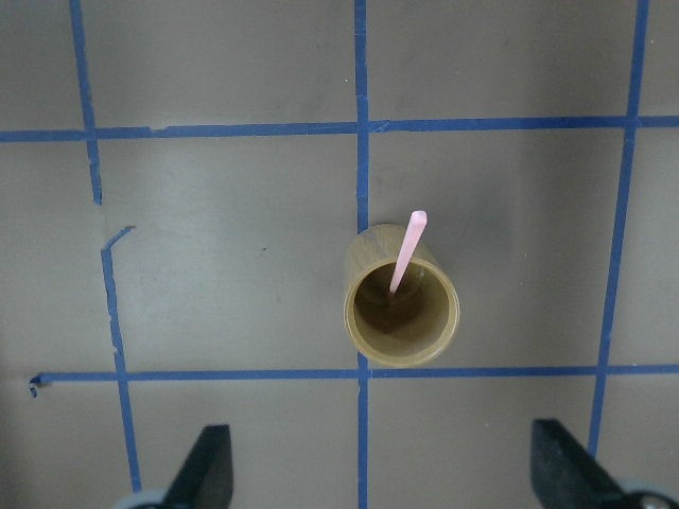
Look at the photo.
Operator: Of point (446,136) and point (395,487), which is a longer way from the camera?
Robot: point (395,487)
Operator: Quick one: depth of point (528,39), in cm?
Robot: 42.0
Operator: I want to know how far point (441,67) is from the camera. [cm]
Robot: 42.6
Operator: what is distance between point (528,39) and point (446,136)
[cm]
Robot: 10.5
